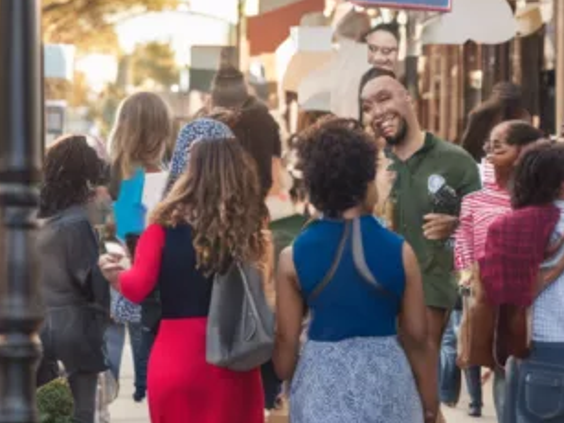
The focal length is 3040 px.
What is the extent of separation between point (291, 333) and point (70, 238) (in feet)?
12.0

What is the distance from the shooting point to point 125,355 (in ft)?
84.9

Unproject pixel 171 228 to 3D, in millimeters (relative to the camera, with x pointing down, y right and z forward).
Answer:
(62, -390, 10755)

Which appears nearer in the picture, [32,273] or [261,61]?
[32,273]

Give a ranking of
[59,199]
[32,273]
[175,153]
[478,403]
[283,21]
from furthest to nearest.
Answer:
[283,21] → [478,403] → [59,199] → [175,153] → [32,273]

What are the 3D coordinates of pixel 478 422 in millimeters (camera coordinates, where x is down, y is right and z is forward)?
(1278, 1194, 18457)

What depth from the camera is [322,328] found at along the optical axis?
985 cm

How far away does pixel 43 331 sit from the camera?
13.5 meters

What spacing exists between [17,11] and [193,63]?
174ft

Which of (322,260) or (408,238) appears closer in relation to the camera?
(322,260)

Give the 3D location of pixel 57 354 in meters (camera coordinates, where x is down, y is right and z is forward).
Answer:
(0.64, -1.00, 13.59)

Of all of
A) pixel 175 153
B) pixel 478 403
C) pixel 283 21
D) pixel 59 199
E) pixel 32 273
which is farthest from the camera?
pixel 283 21

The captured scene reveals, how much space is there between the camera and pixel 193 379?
10687 mm

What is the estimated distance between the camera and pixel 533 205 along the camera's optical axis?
10488 millimetres

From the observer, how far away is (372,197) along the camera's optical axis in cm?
1004

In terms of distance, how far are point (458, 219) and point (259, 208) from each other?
6.81 feet

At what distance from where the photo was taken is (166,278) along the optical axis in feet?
35.2

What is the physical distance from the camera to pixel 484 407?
19702 mm

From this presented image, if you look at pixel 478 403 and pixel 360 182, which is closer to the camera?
pixel 360 182

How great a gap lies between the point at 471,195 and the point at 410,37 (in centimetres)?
1485

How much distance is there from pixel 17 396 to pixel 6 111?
820 millimetres

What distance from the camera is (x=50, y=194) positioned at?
1359 cm

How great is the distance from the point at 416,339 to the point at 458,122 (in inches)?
1395
